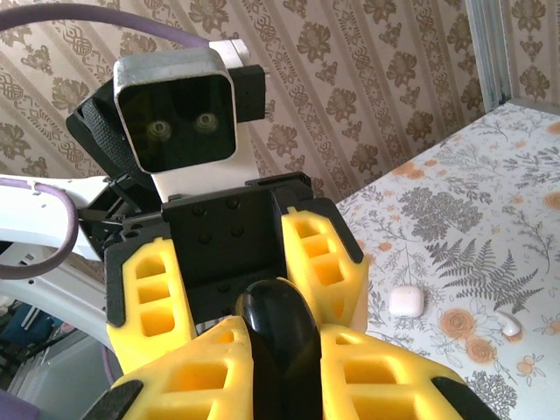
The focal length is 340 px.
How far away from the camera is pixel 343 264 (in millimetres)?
128

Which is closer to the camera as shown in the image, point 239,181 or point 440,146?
point 239,181

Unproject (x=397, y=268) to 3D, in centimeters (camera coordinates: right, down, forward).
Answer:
(17.7, 9.0, 52.4)

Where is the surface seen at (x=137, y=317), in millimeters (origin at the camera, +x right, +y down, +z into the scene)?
(-46, 34, 109)

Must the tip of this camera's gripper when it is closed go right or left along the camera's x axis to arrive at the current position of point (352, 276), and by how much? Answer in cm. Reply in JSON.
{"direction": "right", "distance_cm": 2.4}

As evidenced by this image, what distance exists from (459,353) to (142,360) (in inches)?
15.80

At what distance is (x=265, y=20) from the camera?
60.3 cm

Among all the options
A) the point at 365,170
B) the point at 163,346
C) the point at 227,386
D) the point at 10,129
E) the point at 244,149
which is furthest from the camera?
the point at 365,170

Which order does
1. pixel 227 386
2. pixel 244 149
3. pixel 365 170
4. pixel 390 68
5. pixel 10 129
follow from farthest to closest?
1. pixel 365 170
2. pixel 390 68
3. pixel 10 129
4. pixel 244 149
5. pixel 227 386

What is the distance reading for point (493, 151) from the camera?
612mm

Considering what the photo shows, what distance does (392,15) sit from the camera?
643mm

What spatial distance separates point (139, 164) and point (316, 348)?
103 millimetres

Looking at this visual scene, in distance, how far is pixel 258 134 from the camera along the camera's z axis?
69.8cm

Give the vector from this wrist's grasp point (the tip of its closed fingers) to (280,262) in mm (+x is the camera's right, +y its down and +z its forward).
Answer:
(-2, -9, 78)

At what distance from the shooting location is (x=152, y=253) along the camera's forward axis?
131mm

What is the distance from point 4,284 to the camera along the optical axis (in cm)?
37.8

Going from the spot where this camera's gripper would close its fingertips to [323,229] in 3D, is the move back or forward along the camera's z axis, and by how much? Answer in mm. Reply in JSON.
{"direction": "forward", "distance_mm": 50}

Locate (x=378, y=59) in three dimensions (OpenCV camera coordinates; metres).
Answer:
(0.191, -0.300, 0.677)

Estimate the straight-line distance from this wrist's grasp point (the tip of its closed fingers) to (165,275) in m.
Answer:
0.05

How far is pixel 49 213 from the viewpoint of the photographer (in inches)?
11.84

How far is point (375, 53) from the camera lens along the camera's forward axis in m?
0.67

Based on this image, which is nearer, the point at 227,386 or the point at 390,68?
the point at 227,386

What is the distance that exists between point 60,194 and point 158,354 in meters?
0.26

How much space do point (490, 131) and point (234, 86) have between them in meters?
0.68

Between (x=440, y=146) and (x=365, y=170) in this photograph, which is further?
(x=365, y=170)

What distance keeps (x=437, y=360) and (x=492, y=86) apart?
626mm

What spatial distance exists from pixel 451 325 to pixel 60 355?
0.79 m
